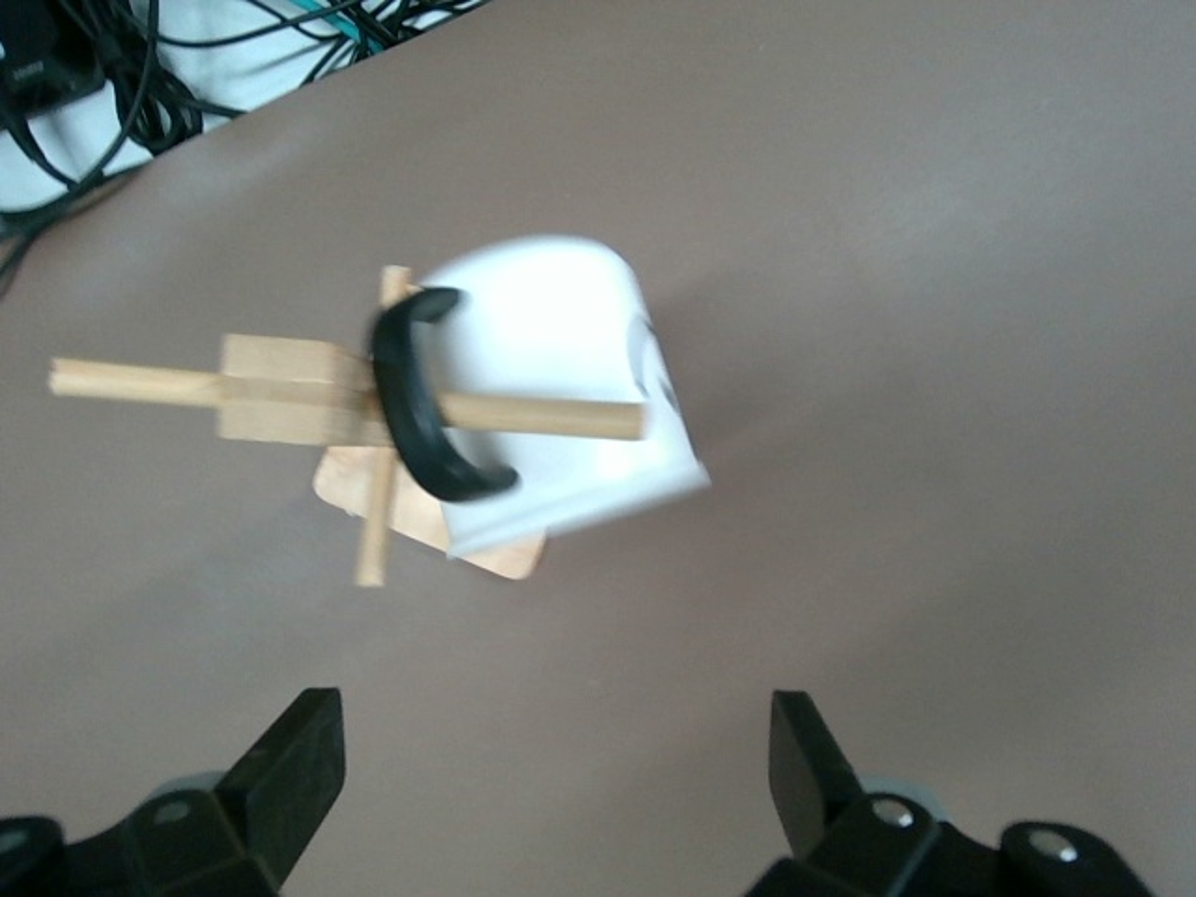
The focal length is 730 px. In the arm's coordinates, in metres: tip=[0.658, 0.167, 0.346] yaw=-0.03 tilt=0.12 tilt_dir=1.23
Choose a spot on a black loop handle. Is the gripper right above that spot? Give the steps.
Black loop handle: pixel (430, 456)
Going straight down, the gripper lands at: (572, 558)
Offset right in the picture ≈ -0.033 m
Offset up in the picture ≈ 0.063 m
Picture right, in the arm's axes = (cos(yaw), sin(yaw)) = (cos(-0.03), sin(-0.03)) = (1.000, -0.030)
Picture up, in the arm's axes = (-sin(yaw), cos(yaw)) = (0.030, 1.000)
Move = offset right · picture right + offset up · picture up = -0.033 · (1.000, -0.030) + 0.063 · (0.030, 1.000) = (-0.031, 0.064) m
Goal = tip + move = (0.658, 0.167) + (-0.031, 0.064) = (0.627, 0.231) m
Distance to move = √((-0.031)² + 0.064²) = 0.071 m
Lined up (within 0.02 m)? 0.071 ≥ 0.02, so no
